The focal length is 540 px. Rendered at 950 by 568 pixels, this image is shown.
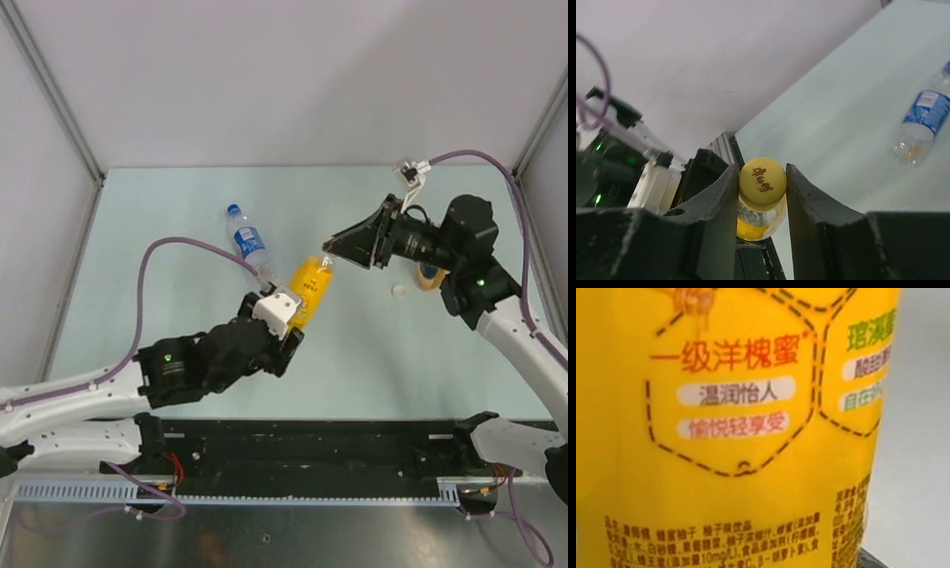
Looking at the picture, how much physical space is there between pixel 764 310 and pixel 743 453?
0.02 metres

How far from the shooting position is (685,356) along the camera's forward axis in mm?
67

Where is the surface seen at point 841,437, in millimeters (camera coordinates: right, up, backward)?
(11, -2, -81)

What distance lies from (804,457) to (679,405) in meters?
0.02

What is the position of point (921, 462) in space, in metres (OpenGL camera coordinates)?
(0.102, -0.023, -0.359)

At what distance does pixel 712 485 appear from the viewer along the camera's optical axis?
0.244ft

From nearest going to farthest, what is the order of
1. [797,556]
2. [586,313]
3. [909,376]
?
[586,313], [797,556], [909,376]

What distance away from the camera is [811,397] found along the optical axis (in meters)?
0.07

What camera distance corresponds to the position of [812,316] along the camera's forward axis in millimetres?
71

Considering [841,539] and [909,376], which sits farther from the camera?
[909,376]

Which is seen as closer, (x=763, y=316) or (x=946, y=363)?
(x=763, y=316)

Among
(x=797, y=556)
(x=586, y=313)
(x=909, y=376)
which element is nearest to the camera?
(x=586, y=313)

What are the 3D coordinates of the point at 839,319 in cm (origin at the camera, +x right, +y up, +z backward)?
(1.0, 1.4, -7.3)

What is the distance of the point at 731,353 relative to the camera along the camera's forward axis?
0.224 ft

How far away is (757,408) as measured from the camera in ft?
0.24

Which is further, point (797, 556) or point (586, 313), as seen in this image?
point (797, 556)

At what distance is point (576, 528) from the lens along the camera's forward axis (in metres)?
0.08

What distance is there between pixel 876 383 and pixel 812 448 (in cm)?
1.4

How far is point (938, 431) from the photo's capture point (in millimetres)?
366

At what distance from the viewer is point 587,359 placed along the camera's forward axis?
68 mm

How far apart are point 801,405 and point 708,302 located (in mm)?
19

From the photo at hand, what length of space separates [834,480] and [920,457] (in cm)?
29.1
